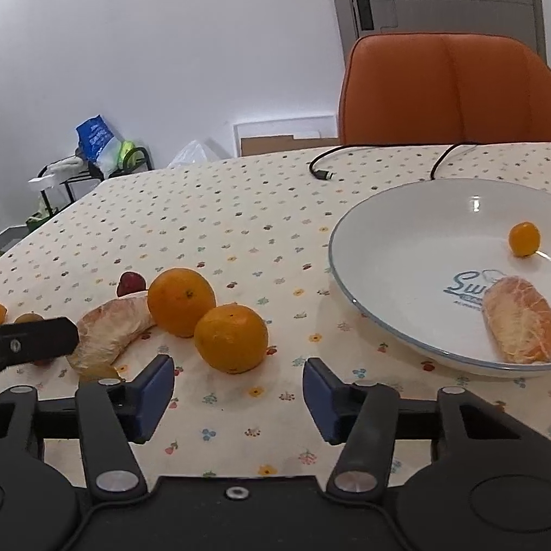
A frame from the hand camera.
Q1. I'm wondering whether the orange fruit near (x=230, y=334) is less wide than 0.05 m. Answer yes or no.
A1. Yes

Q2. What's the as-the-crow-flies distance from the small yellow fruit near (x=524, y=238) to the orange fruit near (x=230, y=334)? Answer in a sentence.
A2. The vector from the small yellow fruit near (x=524, y=238) to the orange fruit near (x=230, y=334) has a length of 0.212 m.

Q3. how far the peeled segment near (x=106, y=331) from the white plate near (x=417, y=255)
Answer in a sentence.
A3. The peeled segment near (x=106, y=331) and the white plate near (x=417, y=255) sit about 0.221 m from each other.

